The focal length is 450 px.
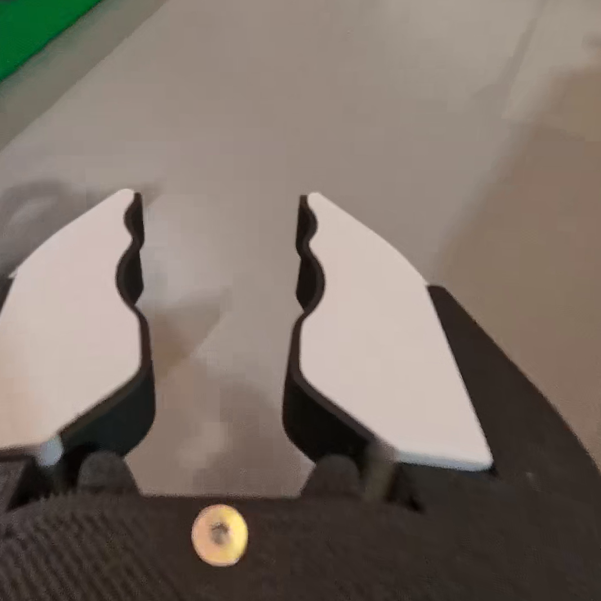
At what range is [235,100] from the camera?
11.30 inches

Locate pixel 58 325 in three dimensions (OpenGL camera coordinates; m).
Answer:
(-0.044, -0.004, -0.077)

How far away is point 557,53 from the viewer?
272 mm

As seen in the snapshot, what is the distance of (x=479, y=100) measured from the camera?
0.260 metres

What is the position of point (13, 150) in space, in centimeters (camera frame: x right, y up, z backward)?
(-21.4, 11.2, -29.0)

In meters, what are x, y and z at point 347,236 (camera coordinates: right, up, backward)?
(0.010, 0.017, -0.111)

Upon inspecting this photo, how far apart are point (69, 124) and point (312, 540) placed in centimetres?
33.7

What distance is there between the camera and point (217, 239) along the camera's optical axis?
233 mm

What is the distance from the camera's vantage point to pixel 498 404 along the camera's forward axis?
80 mm

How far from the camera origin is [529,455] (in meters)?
0.075

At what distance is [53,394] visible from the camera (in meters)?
0.068

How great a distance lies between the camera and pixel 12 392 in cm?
6.7

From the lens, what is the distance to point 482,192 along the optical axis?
23.0 cm
